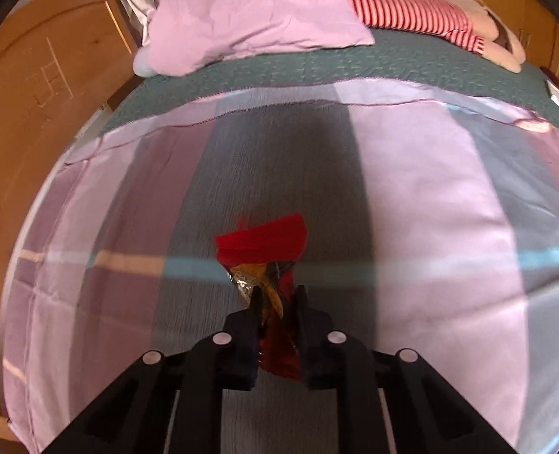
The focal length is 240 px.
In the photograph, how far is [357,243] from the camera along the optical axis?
150mm

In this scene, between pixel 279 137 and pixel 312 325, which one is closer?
pixel 312 325

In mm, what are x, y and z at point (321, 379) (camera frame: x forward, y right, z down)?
(65, 14, 50)

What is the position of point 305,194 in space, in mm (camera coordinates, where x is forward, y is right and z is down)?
(178, 20, -25)

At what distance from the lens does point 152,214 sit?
0.200m

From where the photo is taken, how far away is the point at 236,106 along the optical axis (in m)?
0.269

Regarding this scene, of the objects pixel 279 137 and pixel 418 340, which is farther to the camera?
pixel 279 137

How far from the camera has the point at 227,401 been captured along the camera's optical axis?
0.112m

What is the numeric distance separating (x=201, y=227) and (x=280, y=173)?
3.10 inches

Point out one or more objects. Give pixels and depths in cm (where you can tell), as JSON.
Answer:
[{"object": "green cover", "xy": [321, 71], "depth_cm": 29.3}, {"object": "red snack wrapper", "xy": [262, 244], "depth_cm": 12.6}, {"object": "pink pillow", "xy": [245, 21]}, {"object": "striped plush toy", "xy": [428, 14]}]

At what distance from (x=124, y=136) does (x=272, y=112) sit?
10.32 inches

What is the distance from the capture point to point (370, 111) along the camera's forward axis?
0.220 m

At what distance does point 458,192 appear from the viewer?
0.500 feet

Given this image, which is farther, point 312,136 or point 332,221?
point 312,136

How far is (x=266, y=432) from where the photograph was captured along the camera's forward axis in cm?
9.9

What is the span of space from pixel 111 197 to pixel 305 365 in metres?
0.283

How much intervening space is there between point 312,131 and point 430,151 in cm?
11.7

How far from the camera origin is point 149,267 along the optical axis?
0.171 m
